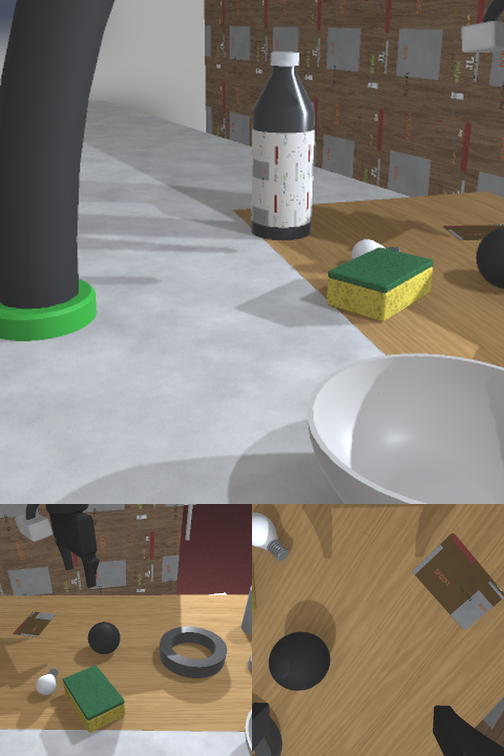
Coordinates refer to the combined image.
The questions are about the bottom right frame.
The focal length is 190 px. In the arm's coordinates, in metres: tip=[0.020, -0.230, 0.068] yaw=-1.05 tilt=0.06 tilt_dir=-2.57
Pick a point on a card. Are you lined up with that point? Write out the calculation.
Card: at (458, 582)
Going straight down, the gripper lands at: (362, 646)
Gap right in the image ≈ 0.100 m
Gap up in the image ≈ 0.070 m
Image right, in the arm's axes = (cos(yaw), sin(yaw)) = (cos(-1.05), sin(-1.05)) = (0.498, -0.867)
Image up, in the arm's axes = (-sin(yaw), cos(yaw)) = (0.867, 0.498)
Move = gap right × image right + gap up × image up = 0.100 × (0.498, -0.867) + 0.070 × (0.867, 0.498) = (0.110, -0.052) m
Target = tip + move = (0.020, -0.230) + (0.110, -0.052) = (0.130, -0.282) m
Length of the move = √(0.110² + (-0.052)²) = 0.122 m
Lined up (within 0.02 m)? 0.122 ≥ 0.02, so no
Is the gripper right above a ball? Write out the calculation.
Ball: at (298, 661)
Going straight down, the gripper lands at: (362, 646)
Gap right in the image ≈ -0.051 m
Gap up in the image ≈ 0.002 m
Image right, in the arm's axes = (cos(yaw), sin(yaw)) = (cos(-1.05), sin(-1.05)) = (0.498, -0.867)
Image up, in the arm's axes = (-sin(yaw), cos(yaw)) = (0.867, 0.498)
Move = gap right × image right + gap up × image up = -0.051 × (0.498, -0.867) + 0.002 × (0.867, 0.498) = (-0.024, 0.045) m
Target = tip + move = (0.020, -0.230) + (-0.024, 0.045) = (-0.004, -0.185) m
Length of the move = √((-0.024)² + 0.045²) = 0.051 m
Lined up (within 0.02 m)? 0.051 ≥ 0.02, so no
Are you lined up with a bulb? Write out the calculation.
Bulb: at (262, 534)
Going straight down, the gripper lands at: (362, 646)
Gap right in the image ≈ -0.088 m
Gap up in the image ≈ 0.110 m
Image right, in the arm's axes = (cos(yaw), sin(yaw)) = (cos(-1.05), sin(-1.05)) = (0.498, -0.867)
Image up, in the arm's axes = (-sin(yaw), cos(yaw)) = (0.867, 0.498)
Move = gap right × image right + gap up × image up = -0.088 × (0.498, -0.867) + 0.110 × (0.867, 0.498) = (0.052, 0.131) m
Target = tip + move = (0.020, -0.230) + (0.052, 0.131) = (0.072, -0.099) m
Length of the move = √(0.052² + 0.131²) = 0.141 m
Lined up (within 0.02 m)? 0.141 ≥ 0.02, so no
